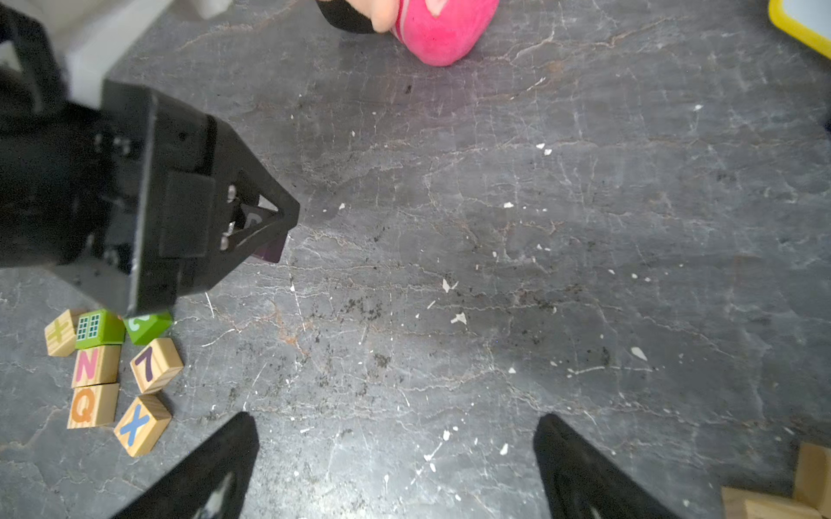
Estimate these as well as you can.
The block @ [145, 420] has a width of 0.033 m.
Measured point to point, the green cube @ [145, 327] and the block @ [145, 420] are 0.069 m apart.
